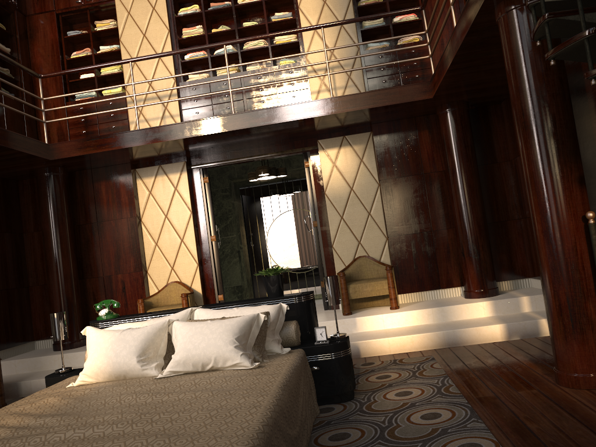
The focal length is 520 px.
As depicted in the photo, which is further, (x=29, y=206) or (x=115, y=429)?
(x=29, y=206)

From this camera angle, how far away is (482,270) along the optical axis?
495cm

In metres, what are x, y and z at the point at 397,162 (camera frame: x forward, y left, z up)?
(5.46, -1.05, 0.64)

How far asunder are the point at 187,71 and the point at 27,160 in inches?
83.5

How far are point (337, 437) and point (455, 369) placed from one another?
1.34 m

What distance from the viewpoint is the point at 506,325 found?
13.8 ft

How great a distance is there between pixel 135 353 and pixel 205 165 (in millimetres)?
3454

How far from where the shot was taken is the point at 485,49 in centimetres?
371

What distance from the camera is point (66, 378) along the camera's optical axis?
3.25m

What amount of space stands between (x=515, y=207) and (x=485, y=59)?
1932mm

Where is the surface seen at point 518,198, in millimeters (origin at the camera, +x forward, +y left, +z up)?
(5244, -2238, 257)

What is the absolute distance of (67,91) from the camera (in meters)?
6.39

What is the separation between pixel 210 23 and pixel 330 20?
1526 millimetres

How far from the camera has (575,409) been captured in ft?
8.17

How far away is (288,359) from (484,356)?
1802 millimetres

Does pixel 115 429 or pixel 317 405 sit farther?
pixel 317 405

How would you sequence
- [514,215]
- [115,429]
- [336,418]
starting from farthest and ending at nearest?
[514,215], [336,418], [115,429]

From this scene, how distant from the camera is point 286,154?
19.1 feet

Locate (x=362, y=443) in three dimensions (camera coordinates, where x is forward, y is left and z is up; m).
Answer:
(2.41, -0.30, -1.03)

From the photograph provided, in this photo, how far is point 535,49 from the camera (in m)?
2.86

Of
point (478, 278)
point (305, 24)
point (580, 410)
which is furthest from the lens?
point (305, 24)

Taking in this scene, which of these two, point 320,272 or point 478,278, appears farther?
point 320,272

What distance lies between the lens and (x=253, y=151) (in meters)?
5.86
